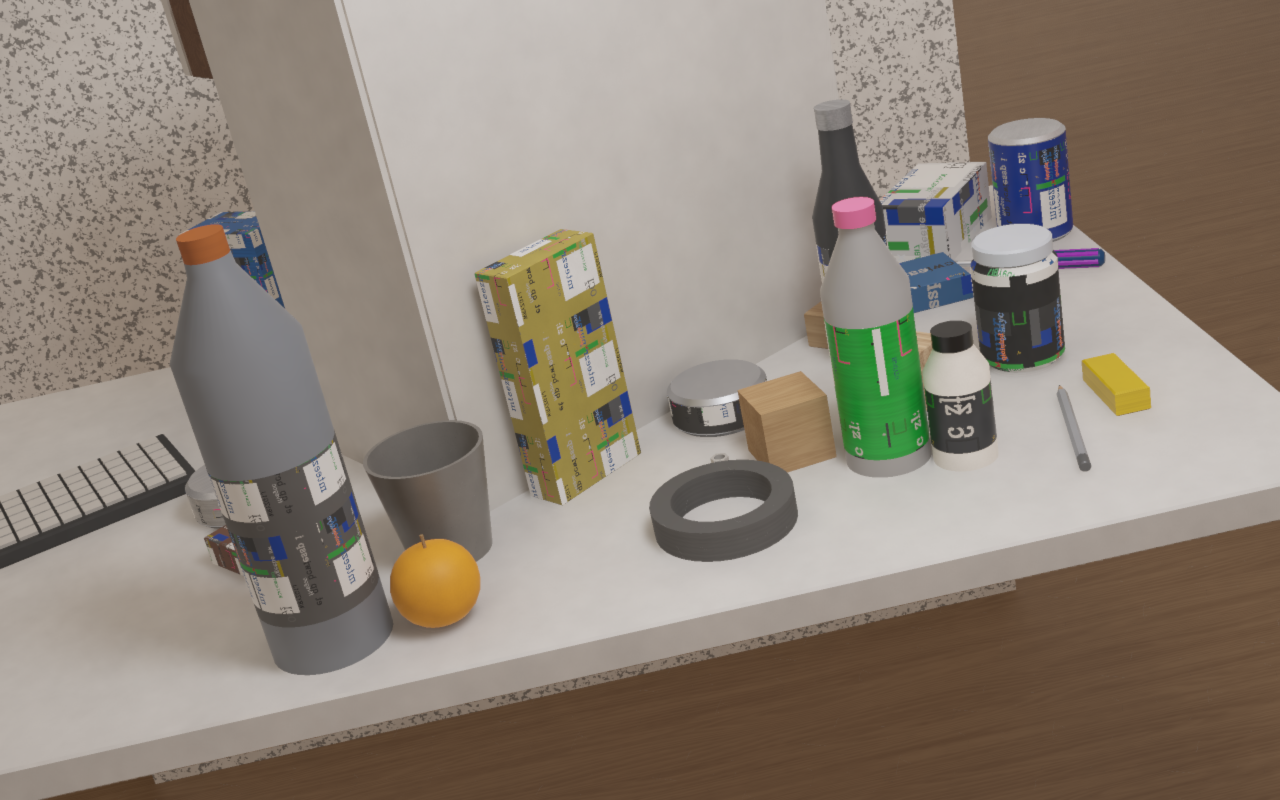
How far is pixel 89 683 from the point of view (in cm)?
111.2

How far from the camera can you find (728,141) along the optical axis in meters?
1.32

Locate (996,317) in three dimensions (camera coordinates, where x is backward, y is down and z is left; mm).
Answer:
(-1255, -67, -291)

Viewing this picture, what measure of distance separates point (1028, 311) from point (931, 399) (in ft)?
0.54

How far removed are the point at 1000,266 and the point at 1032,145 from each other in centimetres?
28.8

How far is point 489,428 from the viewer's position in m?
1.22

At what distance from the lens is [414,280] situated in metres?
1.15

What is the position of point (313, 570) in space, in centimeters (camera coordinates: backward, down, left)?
(-103.1, 11.5, 21.9)

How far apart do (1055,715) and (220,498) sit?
4.131 ft

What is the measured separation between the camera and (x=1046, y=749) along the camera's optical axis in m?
1.88

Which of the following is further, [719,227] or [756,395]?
[719,227]

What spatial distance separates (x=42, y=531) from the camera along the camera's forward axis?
1329 mm

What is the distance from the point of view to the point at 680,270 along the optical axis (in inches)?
51.62

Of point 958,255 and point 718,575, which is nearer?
point 718,575

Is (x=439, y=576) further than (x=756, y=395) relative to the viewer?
No

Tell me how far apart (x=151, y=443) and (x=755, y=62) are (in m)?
0.67

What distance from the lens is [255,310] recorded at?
97.9cm
